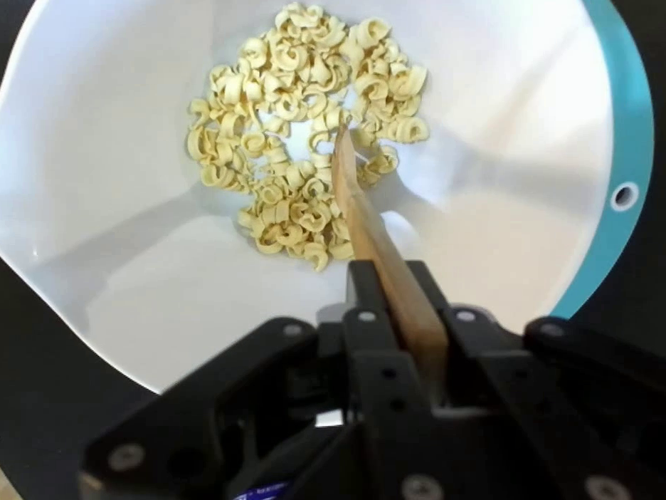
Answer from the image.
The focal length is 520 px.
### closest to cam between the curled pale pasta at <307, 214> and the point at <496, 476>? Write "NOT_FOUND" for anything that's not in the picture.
point at <496, 476>

